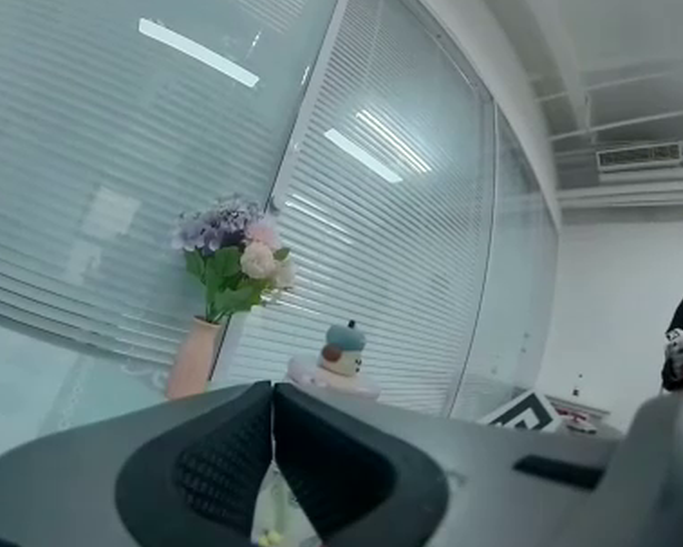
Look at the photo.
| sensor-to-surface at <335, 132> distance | 65cm. |
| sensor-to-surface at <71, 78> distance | 25cm. |
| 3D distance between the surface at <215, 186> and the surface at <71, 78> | 35cm. |
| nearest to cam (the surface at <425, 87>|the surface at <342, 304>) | The surface at <342, 304>. |
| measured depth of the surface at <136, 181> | 36cm. |
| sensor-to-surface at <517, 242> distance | 165cm. |
